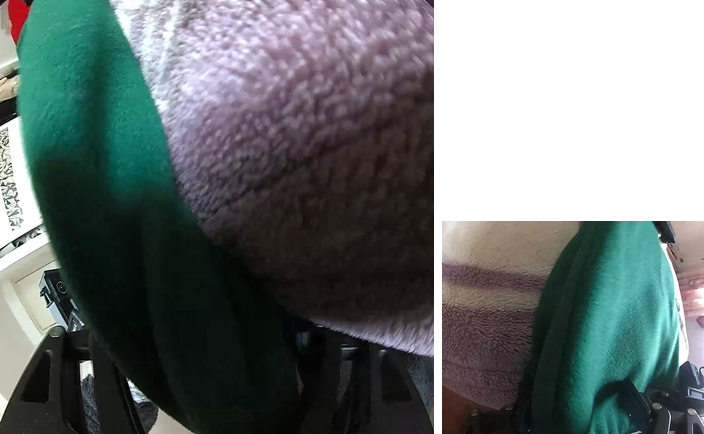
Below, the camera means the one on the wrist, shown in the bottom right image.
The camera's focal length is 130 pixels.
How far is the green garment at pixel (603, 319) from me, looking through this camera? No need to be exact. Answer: about 4 in
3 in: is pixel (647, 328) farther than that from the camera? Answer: yep
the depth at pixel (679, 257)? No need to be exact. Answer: about 45 in
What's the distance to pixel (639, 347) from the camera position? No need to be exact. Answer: about 4 in
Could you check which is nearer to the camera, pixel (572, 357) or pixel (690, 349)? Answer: pixel (572, 357)
